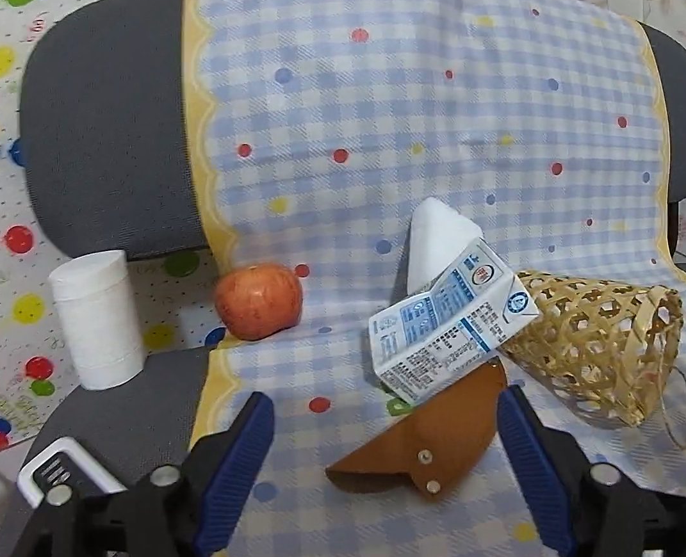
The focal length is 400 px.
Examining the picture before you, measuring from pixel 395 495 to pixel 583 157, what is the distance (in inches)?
16.16

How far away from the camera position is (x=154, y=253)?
343 millimetres

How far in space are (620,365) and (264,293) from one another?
0.276 m

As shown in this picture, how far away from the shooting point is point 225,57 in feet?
0.979

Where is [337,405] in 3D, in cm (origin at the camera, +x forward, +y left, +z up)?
(26.8, 0.5, -8.9)

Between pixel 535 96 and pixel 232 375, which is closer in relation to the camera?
pixel 232 375

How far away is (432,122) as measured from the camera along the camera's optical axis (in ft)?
1.130

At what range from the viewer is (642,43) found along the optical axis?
1.154 ft

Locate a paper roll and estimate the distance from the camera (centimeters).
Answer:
(98, 319), 27.7 centimeters

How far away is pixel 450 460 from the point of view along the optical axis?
0.199 metres

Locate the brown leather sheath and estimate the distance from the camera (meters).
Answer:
(418, 451), 0.204 meters

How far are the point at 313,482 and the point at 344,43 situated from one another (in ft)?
1.133

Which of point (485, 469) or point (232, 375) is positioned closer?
point (485, 469)

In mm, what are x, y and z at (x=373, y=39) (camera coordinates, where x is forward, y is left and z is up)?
(311, -22, 217)

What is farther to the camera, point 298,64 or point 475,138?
point 475,138

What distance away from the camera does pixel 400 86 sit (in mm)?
325

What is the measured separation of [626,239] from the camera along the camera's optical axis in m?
0.425

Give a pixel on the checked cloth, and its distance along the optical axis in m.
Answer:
[386,124], 0.333 m

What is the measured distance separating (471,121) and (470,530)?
35.4cm

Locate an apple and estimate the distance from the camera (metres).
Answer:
(258, 300), 0.336 metres

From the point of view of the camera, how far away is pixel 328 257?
1.275 feet

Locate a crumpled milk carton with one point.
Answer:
(444, 322)
